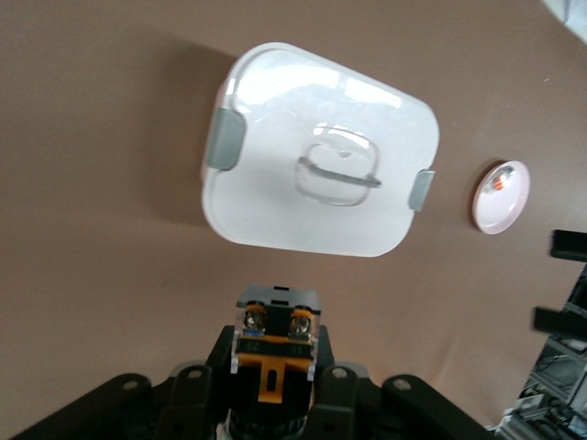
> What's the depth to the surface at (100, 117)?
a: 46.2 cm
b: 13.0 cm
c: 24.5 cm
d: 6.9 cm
a
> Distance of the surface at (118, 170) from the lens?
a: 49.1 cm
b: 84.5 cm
a
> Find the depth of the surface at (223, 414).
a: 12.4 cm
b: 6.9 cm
a
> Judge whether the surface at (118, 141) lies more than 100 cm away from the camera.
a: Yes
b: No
b
